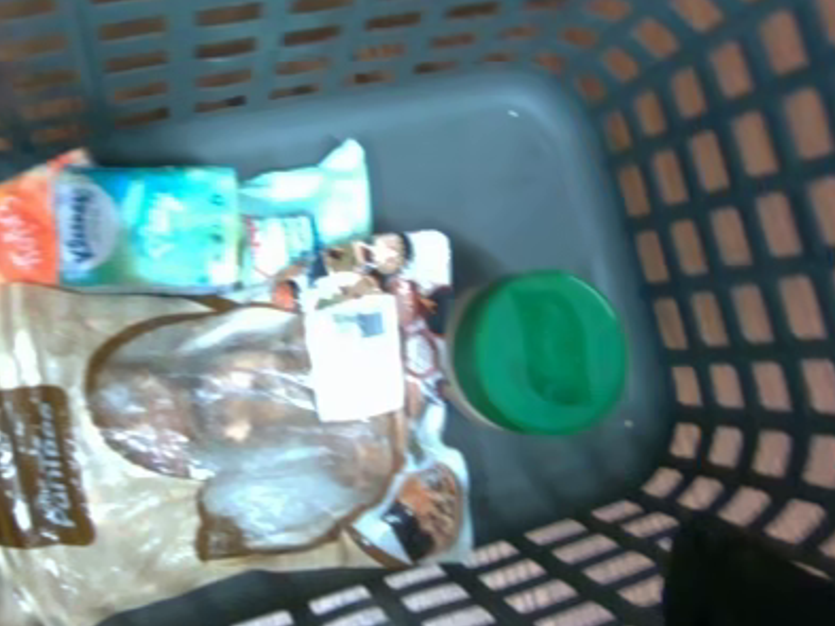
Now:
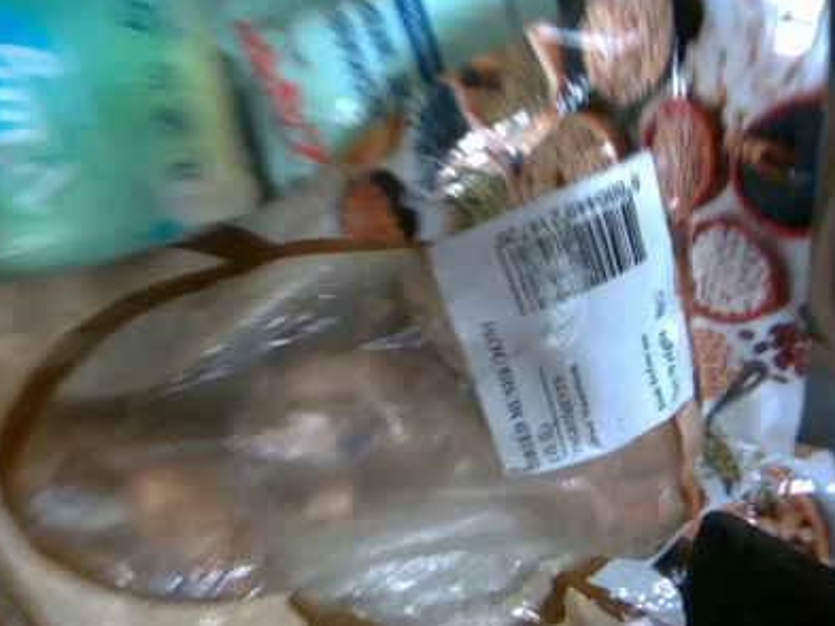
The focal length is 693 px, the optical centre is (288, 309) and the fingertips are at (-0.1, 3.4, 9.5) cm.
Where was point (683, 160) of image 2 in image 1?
[406, 303]
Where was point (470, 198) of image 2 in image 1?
[324, 298]
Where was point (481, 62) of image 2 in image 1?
[336, 248]
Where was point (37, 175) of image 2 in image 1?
[160, 244]
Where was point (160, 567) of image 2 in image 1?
[150, 444]
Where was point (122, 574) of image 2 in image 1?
[129, 442]
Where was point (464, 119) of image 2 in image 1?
[327, 268]
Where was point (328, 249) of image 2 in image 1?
[263, 306]
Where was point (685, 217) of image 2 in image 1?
[405, 327]
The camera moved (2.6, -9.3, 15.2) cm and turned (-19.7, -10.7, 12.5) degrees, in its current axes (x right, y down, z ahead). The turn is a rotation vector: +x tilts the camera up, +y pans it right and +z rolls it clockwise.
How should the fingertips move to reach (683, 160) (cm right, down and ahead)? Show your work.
In image 1: (406, 303)
Lens distortion: small
Without the rotation = (406, 303) rotated by (19.7, 10.7, -12.5) degrees = (527, 3)
Disparity in y = 3 − 160 = -157 px
Pixels from centre = 3 − 309 = -306 px
Depth = (focal length × move down − pixels from centre × move ahead) ÷ disparity = (693 × (-9.3) − (-306) × 15.2) ÷ (-157) = (-6444.9 − (-4651.2)) ÷ (-157) = -1793.7 ÷ (-157) = 11.4 cm
Right of the camera = (x − centre x) × depth ÷ focal length = (683 − 288) × 11.4 ÷ 693 = 6.5 cm
Down from the camera = (y − centre y) × depth ÷ focal length = (160 − 309) × 11.4 ÷ 693 = -2.5 cm
Offset = (right, down, depth) − fingertips = (6.5, -2.5, 11.4) − (-0.1, 3.4, 9.5) = (6.6, -5.9, 1.9) cm
Is that point where the fingertips would close? no
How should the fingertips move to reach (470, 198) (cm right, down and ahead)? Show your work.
In image 1: (324, 298)
Lens distortion: small
Without the rotation = (324, 298) rotated by (19.7, 10.7, -12.5) degrees = (433, 22)
Disparity in y = 22 − 198 = -176 px
Pixels from centre = 22 − 309 = -287 px
Depth = (focal length × move down − pixels from centre × move ahead) ÷ disparity = (693 × (-9.3) − (-287) × 15.2) ÷ (-176) = (-6444.9 − (-4362.4)) ÷ (-176) = -2082.5 ÷ (-176) = 11.8 cm
Right of the camera = (x − centre x) × depth ÷ focal length = (470 − 288) × 11.8 ÷ 693 = 3.1 cm
Down from the camera = (y − centre y) × depth ÷ focal length = (198 − 309) × 11.8 ÷ 693 = -1.9 cm
Offset = (right, down, depth) − fingertips = (3.1, -1.9, 11.8) − (-0.1, 3.4, 9.5) = (3.2, -5.3, 2.3) cm
Is that point where the fingertips would close? no
